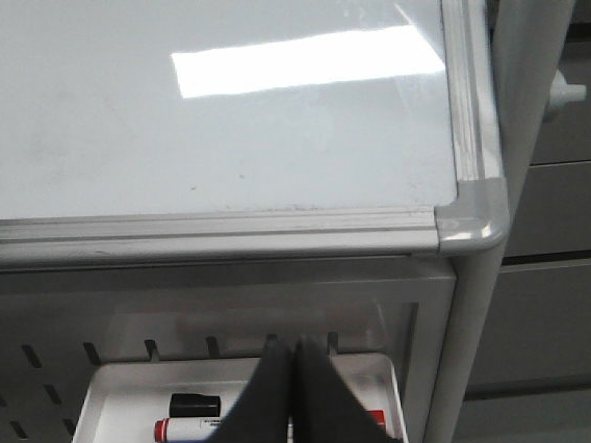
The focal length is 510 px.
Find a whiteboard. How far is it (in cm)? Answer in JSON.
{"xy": [170, 136], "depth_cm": 23.4}
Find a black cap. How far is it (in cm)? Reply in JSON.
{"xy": [195, 404], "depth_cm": 33.2}
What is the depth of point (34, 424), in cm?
38.8
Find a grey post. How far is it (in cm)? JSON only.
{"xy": [481, 313], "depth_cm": 30.4}
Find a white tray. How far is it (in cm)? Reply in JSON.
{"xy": [101, 390], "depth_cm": 33.5}
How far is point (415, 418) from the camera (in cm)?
37.9
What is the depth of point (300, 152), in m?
0.233
